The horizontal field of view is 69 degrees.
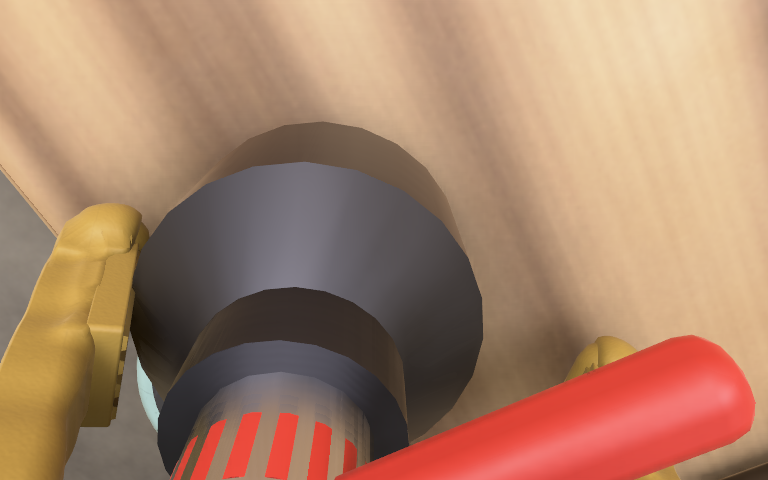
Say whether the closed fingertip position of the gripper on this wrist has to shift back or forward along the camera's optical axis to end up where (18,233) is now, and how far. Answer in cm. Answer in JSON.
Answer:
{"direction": "forward", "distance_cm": 79.6}

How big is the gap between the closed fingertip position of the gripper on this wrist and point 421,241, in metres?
0.044

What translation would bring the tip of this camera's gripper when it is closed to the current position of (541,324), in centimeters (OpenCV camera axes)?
(4.6, 0.2, 1.5)

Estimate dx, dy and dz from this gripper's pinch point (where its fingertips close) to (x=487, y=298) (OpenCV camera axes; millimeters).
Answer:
(31, -5, 11)

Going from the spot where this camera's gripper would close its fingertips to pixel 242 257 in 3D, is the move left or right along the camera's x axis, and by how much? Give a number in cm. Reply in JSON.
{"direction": "left", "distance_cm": 1.8}

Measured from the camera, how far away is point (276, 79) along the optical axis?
124mm

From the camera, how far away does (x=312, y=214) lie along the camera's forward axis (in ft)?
0.302

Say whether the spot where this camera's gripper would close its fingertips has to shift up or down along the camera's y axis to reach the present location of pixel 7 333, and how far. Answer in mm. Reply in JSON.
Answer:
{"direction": "down", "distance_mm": 147}

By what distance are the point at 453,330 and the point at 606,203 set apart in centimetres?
5.9

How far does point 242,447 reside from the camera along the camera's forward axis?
63 millimetres

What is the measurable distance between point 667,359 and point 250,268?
0.198ft

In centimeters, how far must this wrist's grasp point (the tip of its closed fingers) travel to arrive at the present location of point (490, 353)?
3.9

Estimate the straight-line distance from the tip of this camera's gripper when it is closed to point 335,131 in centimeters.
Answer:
4.6

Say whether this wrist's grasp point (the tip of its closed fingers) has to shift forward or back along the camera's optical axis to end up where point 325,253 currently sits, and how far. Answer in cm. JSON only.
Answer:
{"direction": "back", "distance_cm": 4.4}

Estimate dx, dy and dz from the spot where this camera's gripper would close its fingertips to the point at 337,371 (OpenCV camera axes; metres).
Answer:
(-0.002, -0.002, -0.059)

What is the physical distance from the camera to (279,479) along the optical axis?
5.9 centimetres

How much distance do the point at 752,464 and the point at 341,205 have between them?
0.158 metres

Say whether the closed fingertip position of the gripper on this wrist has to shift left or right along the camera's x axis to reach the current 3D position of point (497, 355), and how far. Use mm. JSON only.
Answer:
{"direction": "right", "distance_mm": 35}

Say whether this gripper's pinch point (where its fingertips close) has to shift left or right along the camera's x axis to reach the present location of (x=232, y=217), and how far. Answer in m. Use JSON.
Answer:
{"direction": "left", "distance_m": 0.021}

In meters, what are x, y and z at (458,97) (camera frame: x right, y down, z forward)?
(0.017, -0.032, 0.126)
